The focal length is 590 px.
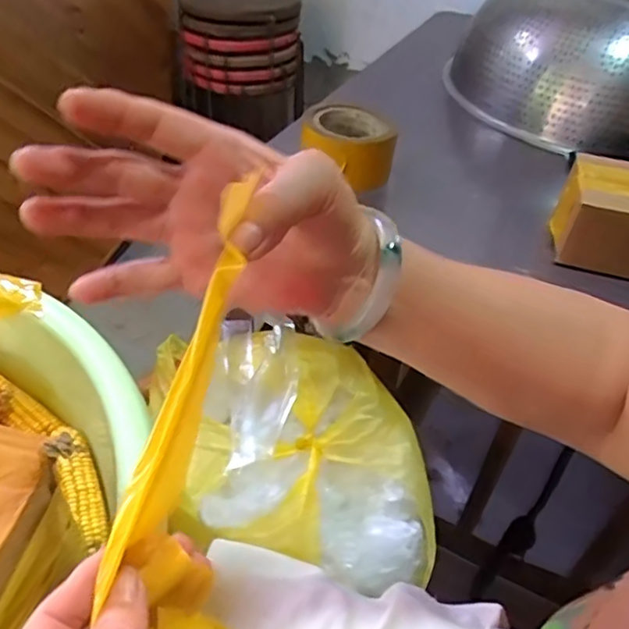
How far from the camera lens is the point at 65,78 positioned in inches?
48.49

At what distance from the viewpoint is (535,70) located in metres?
0.771

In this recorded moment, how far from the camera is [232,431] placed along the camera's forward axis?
2.041ft

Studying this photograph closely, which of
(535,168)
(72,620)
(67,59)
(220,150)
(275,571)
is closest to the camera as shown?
(72,620)

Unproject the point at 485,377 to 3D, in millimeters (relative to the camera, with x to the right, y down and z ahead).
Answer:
(95, 35, 328)

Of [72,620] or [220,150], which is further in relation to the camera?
[220,150]

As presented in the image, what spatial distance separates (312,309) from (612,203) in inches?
14.97

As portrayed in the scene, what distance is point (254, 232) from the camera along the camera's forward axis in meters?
0.236

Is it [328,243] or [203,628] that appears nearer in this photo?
[203,628]

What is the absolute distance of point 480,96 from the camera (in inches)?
34.03

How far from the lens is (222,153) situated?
0.867ft

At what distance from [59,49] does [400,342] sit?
1.209 meters

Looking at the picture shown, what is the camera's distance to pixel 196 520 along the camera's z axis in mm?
554

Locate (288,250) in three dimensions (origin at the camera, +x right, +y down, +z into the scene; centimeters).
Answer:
(-1.2, -3.0, 27.7)

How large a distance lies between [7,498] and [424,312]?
0.257 metres

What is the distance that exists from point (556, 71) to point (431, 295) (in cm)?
58.6

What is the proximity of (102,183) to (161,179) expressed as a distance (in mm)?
26

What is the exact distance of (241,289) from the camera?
291mm

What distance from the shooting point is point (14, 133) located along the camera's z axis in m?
1.237

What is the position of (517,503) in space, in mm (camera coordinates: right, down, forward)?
(368, 344, 1068)

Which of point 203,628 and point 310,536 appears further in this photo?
point 310,536

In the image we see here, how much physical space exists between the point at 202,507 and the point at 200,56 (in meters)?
1.142

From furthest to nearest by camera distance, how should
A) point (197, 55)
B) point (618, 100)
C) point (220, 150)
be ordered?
1. point (197, 55)
2. point (618, 100)
3. point (220, 150)
